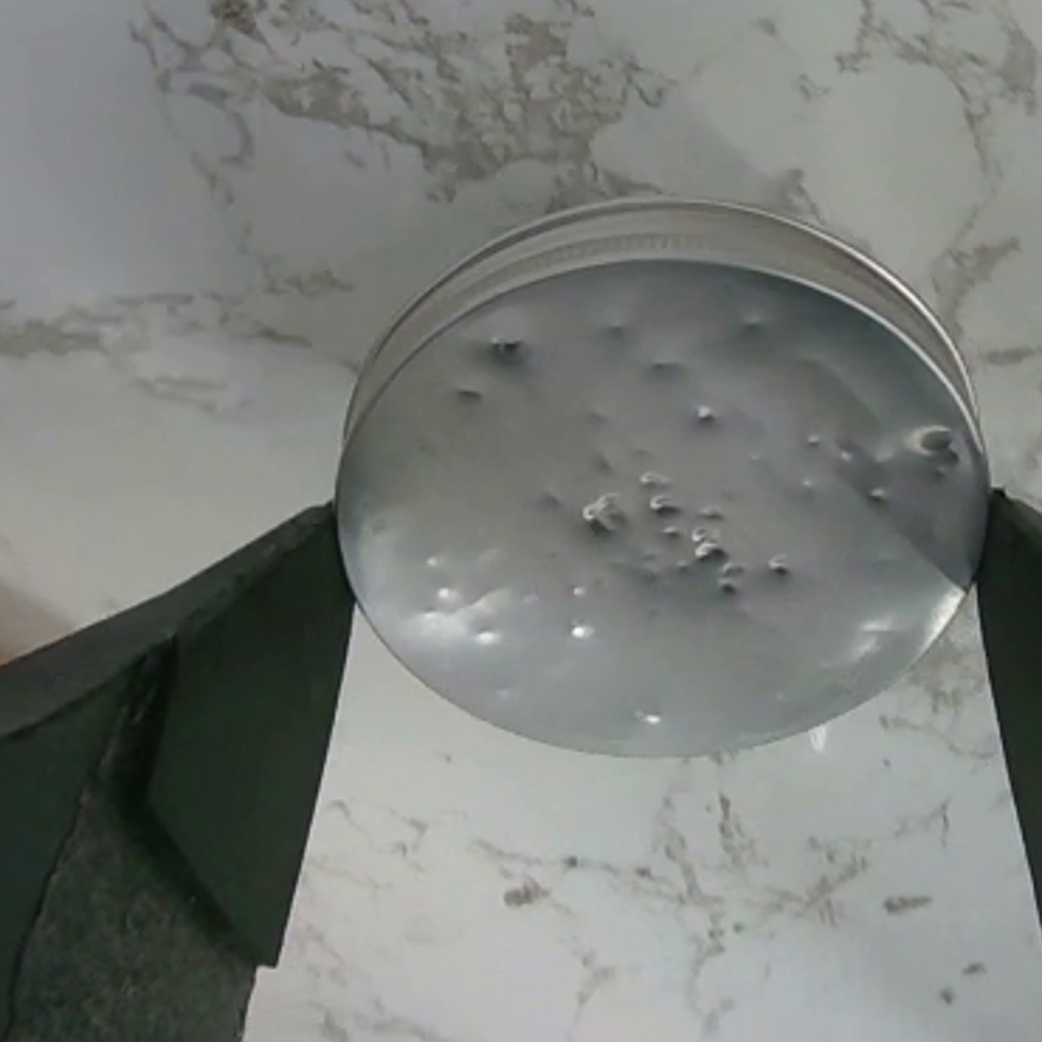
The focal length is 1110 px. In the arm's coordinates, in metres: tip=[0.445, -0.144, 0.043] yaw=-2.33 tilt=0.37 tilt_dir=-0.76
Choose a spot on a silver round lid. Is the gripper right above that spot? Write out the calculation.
Silver round lid: at (663, 482)
Spot straight below the gripper: (665, 525)
Error right in the image ≈ 0.000 m
Error up in the image ≈ 0.014 m
Image right, in the arm's axes = (cos(yaw), sin(yaw)) = (cos(-2.33), sin(-2.33)) = (-0.688, -0.725)
Image up, in the arm's axes = (-sin(yaw), cos(yaw)) = (0.725, -0.688)
Move = error right * image right + error up * image up = 0.000 * (-0.688, -0.725) + 0.014 * (0.725, -0.688) = (0.010, -0.010) m
Target = tip + move = (0.445, -0.144) + (0.010, -0.010) = (0.455, -0.154) m
Distance to move = sqrt(0.010^2 + (-0.010)^2) = 0.014 m
Lined up (within 0.02 m)? 0.014 < 0.02, so yes
